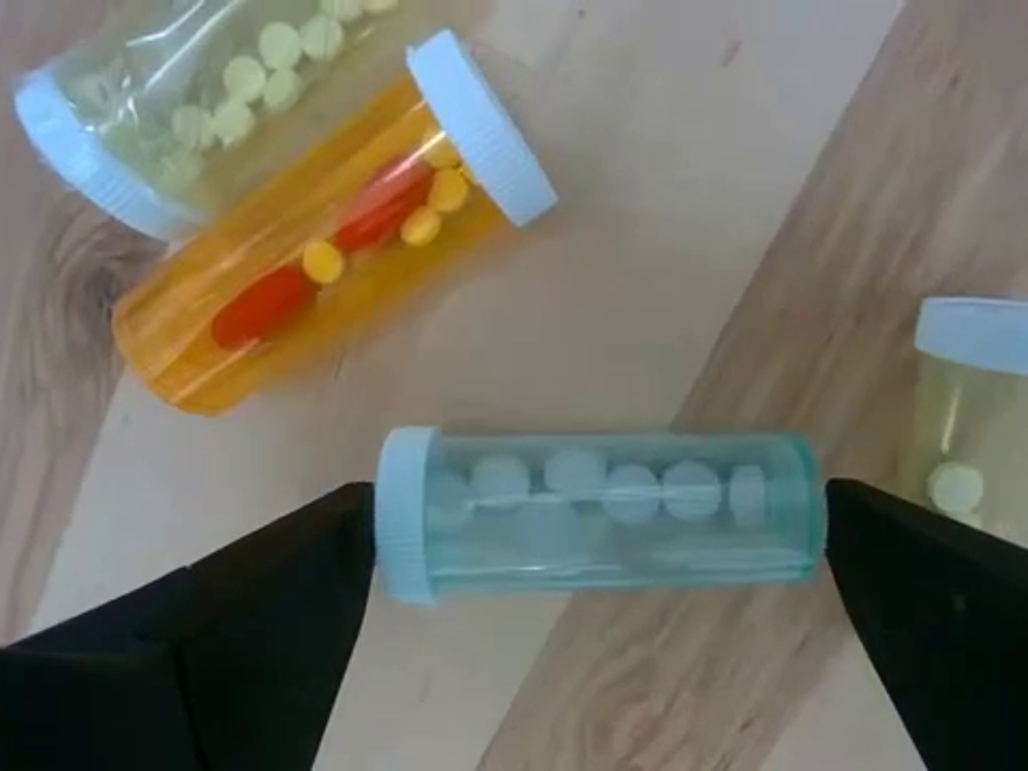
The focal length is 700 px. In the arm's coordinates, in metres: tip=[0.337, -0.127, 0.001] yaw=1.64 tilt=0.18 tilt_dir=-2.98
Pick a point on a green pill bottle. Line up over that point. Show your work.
Green pill bottle: at (598, 510)
Where the gripper would land: (607, 513)
Error right in the picture ≈ -0.002 m
Error up in the picture ≈ 0.004 m
Picture right, in the arm's axes = (cos(yaw), sin(yaw)) = (cos(1.64), sin(1.64)) = (-0.069, 0.998)
Picture up, in the arm's axes = (-sin(yaw), cos(yaw)) = (-0.998, -0.069)
Move = error right × picture right + error up × picture up = -0.002 × (-0.069, 0.998) + 0.004 × (-0.998, -0.069) = (-0.004, -0.002) m
New position = tip + move = (0.337, -0.127) + (-0.004, -0.002) = (0.333, -0.129) m
Length of the move = √((-0.004)² + (-0.002)²) = 0.004 m
Already lined up (within 0.02 m)? 0.004 < 0.02, so yes
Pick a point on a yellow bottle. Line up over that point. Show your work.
Yellow bottle: at (204, 97)
Where the gripper would land: (607, 513)
Error right in the picture ≈ -0.055 m
Error up in the picture ≈ 0.061 m
Picture right, in the arm's axes = (cos(yaw), sin(yaw)) = (cos(1.64), sin(1.64)) = (-0.069, 0.998)
Picture up, in the arm's axes = (-sin(yaw), cos(yaw)) = (-0.998, -0.069)
Move = error right × picture right + error up × picture up = -0.055 × (-0.069, 0.998) + 0.061 × (-0.998, -0.069) = (-0.057, -0.059) m
New position = tip + move = (0.337, -0.127) + (-0.057, -0.059) = (0.280, -0.186) m
Length of the move = √((-0.057)² + (-0.059)²) = 0.082 m
Already lined up (within 0.02 m)? 0.082 ≥ 0.02, so no
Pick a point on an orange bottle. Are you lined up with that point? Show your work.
Orange bottle: at (328, 232)
Where the gripper would land: (607, 513)
Error right in the picture ≈ -0.041 m
Error up in the picture ≈ 0.044 m
Picture right, in the arm's axes = (cos(yaw), sin(yaw)) = (cos(1.64), sin(1.64)) = (-0.069, 0.998)
Picture up, in the arm's axes = (-sin(yaw), cos(yaw)) = (-0.998, -0.069)
Move = error right × picture right + error up × picture up = -0.041 × (-0.069, 0.998) + 0.044 × (-0.998, -0.069) = (-0.041, -0.044) m
New position = tip + move = (0.337, -0.127) + (-0.041, -0.044) = (0.296, -0.171) m
Length of the move = √((-0.041)² + (-0.044)²) = 0.060 m
Lined up (within 0.02 m)? 0.060 ≥ 0.02, so no
